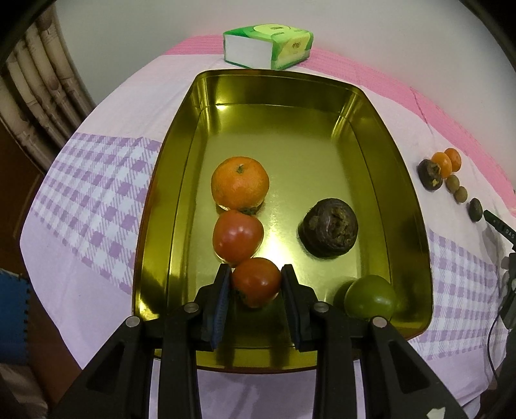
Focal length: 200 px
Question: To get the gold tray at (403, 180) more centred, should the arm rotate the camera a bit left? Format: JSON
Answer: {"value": "no"}

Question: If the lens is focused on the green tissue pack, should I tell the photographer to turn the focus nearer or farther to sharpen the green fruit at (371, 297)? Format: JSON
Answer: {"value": "nearer"}

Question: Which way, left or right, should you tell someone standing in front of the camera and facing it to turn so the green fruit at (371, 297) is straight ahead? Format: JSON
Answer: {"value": "left"}

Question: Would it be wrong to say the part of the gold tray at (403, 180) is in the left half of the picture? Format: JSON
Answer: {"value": "yes"}

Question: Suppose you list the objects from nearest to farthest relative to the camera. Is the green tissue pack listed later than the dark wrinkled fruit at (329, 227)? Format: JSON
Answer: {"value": "yes"}

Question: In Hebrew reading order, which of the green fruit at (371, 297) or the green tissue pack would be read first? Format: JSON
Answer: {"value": "the green fruit"}

